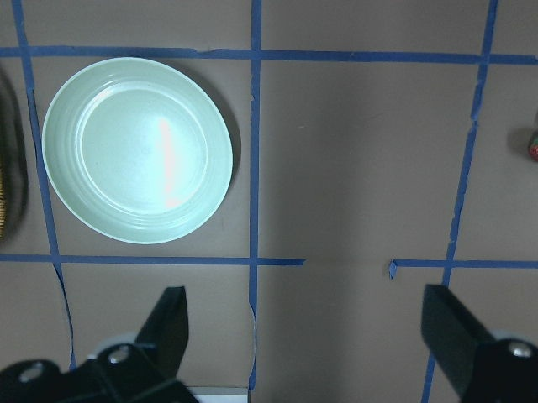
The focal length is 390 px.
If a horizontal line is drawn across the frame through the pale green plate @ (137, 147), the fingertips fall below it.
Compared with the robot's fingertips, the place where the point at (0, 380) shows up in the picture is lower.
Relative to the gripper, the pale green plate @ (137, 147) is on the left.
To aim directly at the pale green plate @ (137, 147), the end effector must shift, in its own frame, up.
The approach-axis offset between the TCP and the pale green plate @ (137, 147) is 0.28m.
